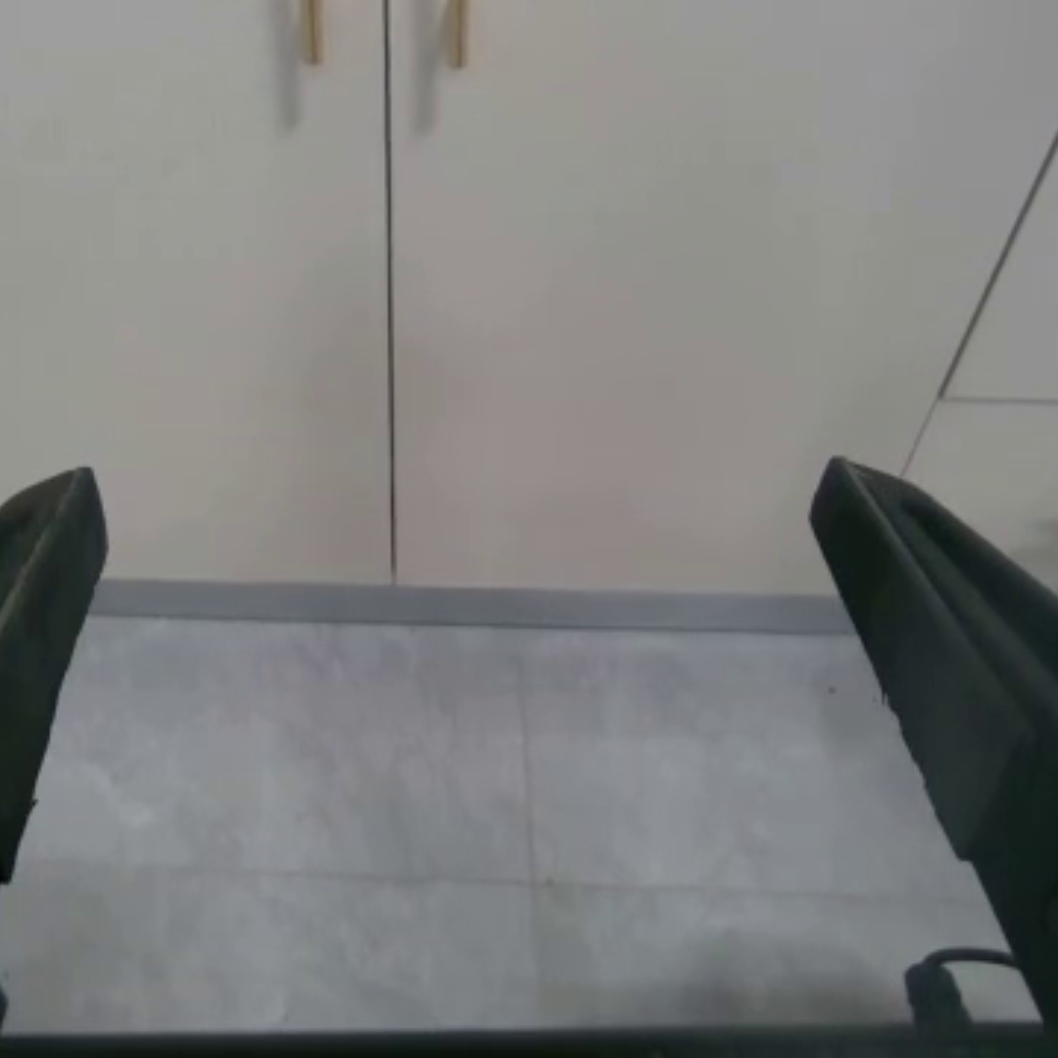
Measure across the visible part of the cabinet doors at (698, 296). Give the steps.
Physical size: about 42.2 cm
Edges: (395, 296), (980, 296)
Size in pixels = 980 - 395 = 585 px
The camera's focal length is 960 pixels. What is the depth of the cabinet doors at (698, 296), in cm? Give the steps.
Depth = focal length * physical size / size in pixels = 960 * 42.2 / 585 = 69.3 cm
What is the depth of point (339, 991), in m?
0.751
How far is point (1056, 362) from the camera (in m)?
0.718
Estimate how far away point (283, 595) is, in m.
1.026
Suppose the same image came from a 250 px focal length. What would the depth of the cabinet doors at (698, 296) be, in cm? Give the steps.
Depth = focal length * physical size / size in pixels = 250 * 42.2 / 585 = 18.0 cm
